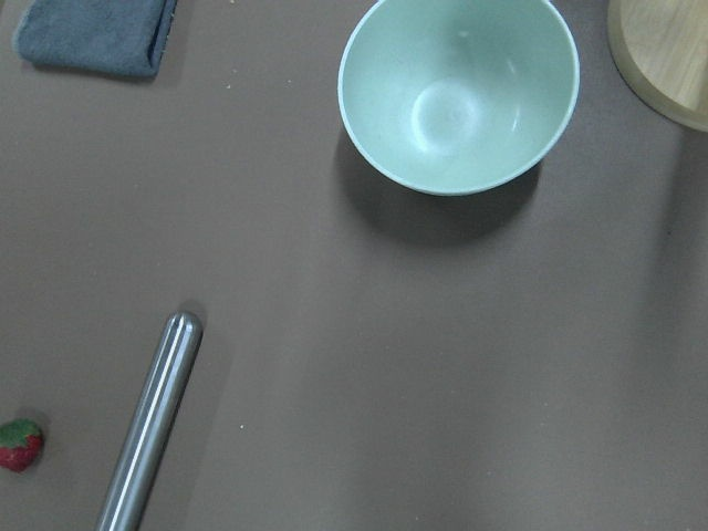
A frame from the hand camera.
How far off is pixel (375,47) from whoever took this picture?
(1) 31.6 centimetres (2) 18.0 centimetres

(1) 31.6 centimetres

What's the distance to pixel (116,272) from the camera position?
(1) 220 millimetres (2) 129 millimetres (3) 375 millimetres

(3) 375 millimetres

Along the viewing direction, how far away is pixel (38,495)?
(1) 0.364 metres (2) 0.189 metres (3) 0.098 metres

(1) 0.364 metres

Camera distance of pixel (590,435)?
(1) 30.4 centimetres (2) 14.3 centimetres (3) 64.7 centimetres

(1) 30.4 centimetres

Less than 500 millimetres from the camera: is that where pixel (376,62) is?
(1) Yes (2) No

(1) Yes

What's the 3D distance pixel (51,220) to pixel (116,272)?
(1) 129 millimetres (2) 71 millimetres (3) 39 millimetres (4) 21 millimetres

(2) 71 millimetres

